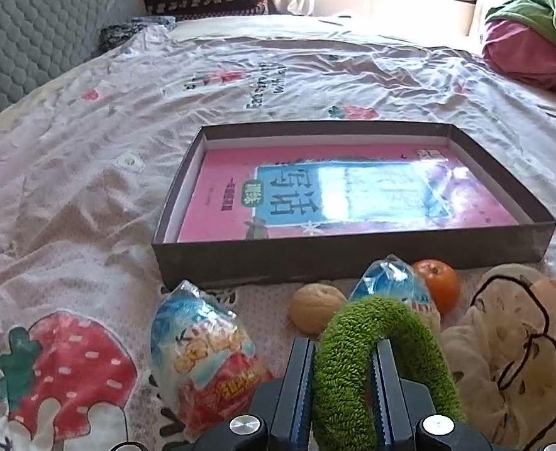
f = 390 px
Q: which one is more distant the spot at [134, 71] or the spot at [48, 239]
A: the spot at [134, 71]
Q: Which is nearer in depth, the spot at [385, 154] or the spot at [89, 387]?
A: the spot at [89, 387]
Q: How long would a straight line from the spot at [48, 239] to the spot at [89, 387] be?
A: around 183 millimetres
